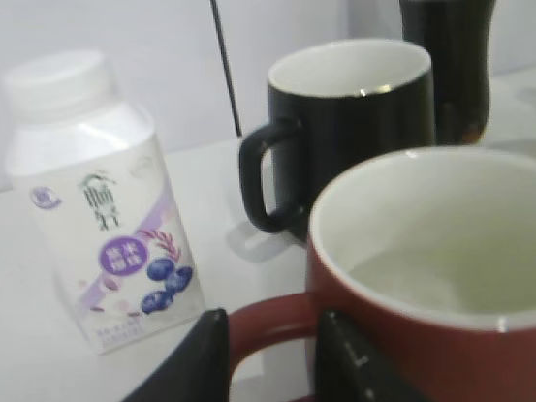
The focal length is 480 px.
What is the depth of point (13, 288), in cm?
26.7
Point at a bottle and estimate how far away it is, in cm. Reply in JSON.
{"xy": [87, 169], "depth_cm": 17.3}
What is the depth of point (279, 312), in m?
0.118
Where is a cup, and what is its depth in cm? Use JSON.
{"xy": [352, 101], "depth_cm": 20.6}
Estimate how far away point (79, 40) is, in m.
0.328
